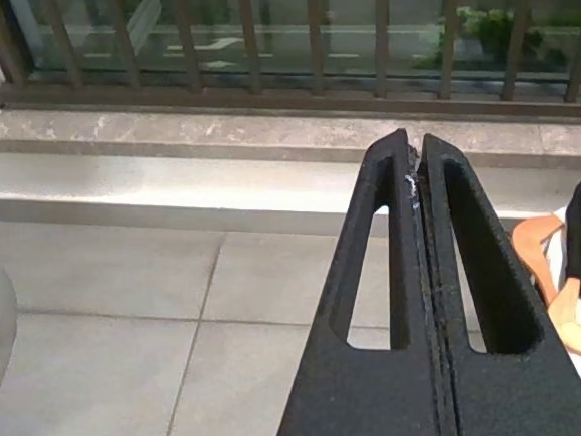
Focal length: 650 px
Operator: is the camera less than 2 m away from the spot at (566, 193)
A) No
B) Yes
Robot: B)
Operator: I'm checking: the spot at (559, 234) further than 0.5 m from the camera?
A) No
B) Yes
Robot: B)
Operator: From the camera's point of view, is the spot at (220, 73) more than 0.8 m away?
A) Yes
B) No
Robot: A)
Operator: Can you tell how far the spot at (54, 59) is from the camera?
A) 1.46 m
B) 0.76 m
Robot: A)
Operator: Estimate depth: the spot at (48, 168).
A) 1.06 m
B) 1.51 m
Robot: B)
Operator: The spot at (6, 64) — depth?
A) 2.57 m
B) 0.79 m
C) 1.42 m
Robot: C)
Operator: Tell me how far into the scene the spot at (62, 174) sits, measured from the camera.
A) 0.70 m
B) 0.32 m
C) 1.52 m
Robot: C)
